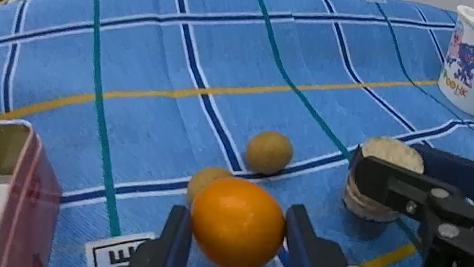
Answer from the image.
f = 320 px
[request] Could you tell me whether the orange near (237, 226) would fit into a gap 1.9 cm wide? True or false?
[reply] false
[request] what is distance of the orange near (237, 226) to the camera
Give it in centimetres. Digits only.
[reply] 11.1
[request] How far away from the viewer does the tin near (35, 178) sit? Give it in centimetres. Digits only.
[reply] 13.1
